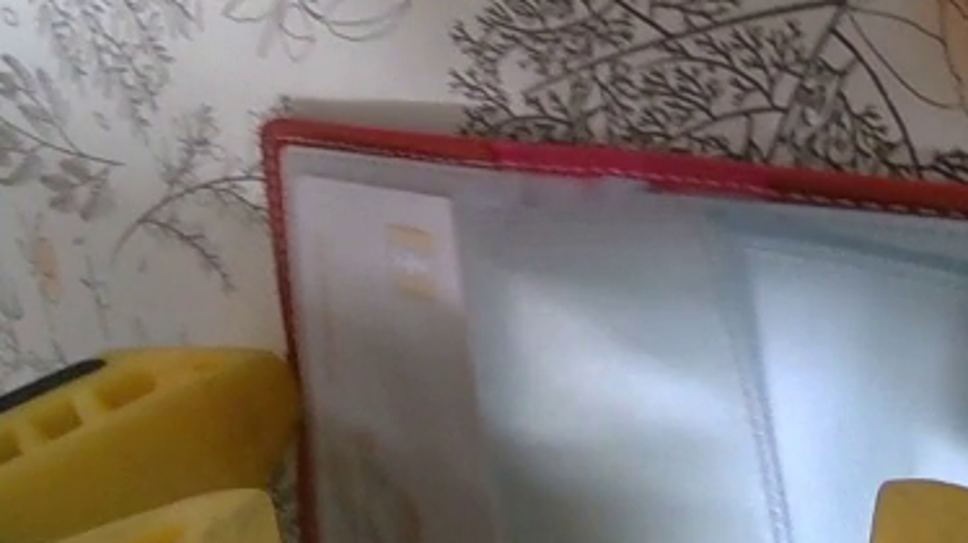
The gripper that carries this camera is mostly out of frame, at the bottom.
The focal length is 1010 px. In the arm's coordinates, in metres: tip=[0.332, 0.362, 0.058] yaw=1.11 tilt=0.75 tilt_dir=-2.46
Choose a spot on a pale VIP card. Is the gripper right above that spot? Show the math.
Pale VIP card: at (405, 510)
Going straight down, the gripper lands at: (780, 400)
Gap right in the image ≈ -0.073 m
Gap up in the image ≈ -0.040 m
Image right, in the arm's axes = (cos(yaw), sin(yaw)) = (cos(1.11), sin(1.11)) = (0.445, 0.896)
Image up, in the arm's axes = (-sin(yaw), cos(yaw)) = (-0.896, 0.445)
Move = gap right × image right + gap up × image up = -0.073 × (0.445, 0.896) + (-0.040) × (-0.896, 0.445) = (0.003, -0.083) m
New position = tip + move = (0.332, 0.362) + (0.003, -0.083) = (0.335, 0.279) m
Length of the move = √(0.003² + (-0.083)²) = 0.083 m
Lined up (within 0.02 m)? 0.083 ≥ 0.02, so no
